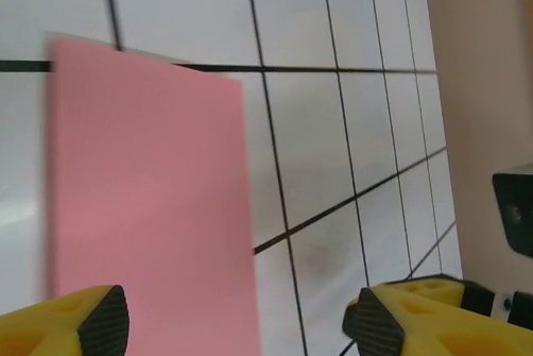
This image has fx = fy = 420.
- How far does the camera sit from the pink paper at 149,208? A rough figure will do.
- The camera's distance to the pink paper at 149,208 comes out to 18 centimeters.
- How far should the hand move laterally to line up with the pink paper at 149,208? A rough figure will do.
- The TCP must translate sideways to align with the pink paper at 149,208, by 4 centimeters to the left.
